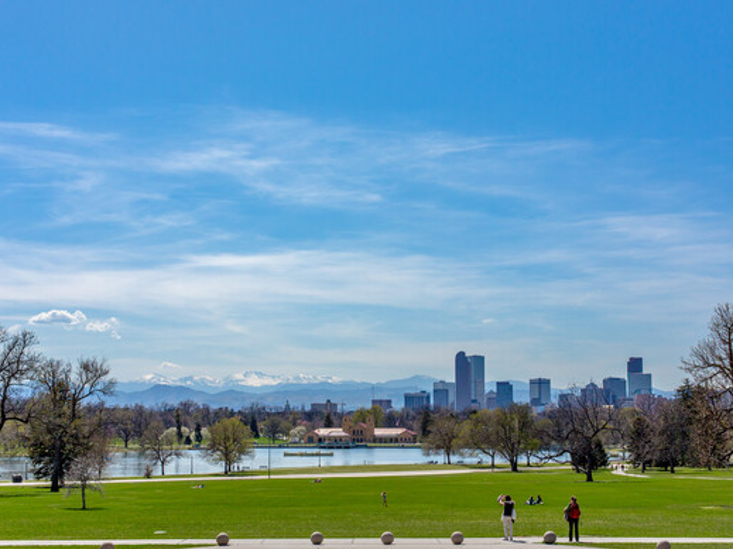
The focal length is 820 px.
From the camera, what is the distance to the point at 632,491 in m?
69.8

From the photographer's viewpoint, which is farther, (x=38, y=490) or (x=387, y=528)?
(x=38, y=490)

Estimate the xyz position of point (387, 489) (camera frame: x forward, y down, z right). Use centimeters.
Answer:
(7956, 2089, 208)

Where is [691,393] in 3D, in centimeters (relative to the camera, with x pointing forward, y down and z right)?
(5644, 829, 2269)

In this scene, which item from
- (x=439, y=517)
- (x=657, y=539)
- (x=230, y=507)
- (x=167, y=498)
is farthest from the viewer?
(x=167, y=498)

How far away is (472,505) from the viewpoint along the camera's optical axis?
5623 cm

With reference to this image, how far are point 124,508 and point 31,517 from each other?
26.8 feet

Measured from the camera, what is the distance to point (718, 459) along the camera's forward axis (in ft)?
174

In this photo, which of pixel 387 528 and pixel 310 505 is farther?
pixel 310 505

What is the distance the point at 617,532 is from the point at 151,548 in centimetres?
2107

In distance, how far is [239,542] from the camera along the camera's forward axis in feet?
114

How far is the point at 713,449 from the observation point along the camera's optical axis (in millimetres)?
53134

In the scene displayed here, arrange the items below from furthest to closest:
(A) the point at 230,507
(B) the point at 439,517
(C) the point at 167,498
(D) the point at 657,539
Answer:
(C) the point at 167,498 > (A) the point at 230,507 > (B) the point at 439,517 > (D) the point at 657,539

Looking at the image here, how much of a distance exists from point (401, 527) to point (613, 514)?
1504 centimetres

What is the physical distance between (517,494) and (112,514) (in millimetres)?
34111

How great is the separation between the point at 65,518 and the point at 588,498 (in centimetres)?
3705

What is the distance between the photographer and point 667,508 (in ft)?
172

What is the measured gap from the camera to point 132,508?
56.8 metres

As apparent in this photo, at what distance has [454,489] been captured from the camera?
77221 millimetres

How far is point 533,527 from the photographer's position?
4055 centimetres

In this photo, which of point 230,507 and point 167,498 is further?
point 167,498

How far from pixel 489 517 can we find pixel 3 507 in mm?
34211

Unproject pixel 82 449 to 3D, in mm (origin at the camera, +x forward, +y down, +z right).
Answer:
(76156, 16108, -26071)
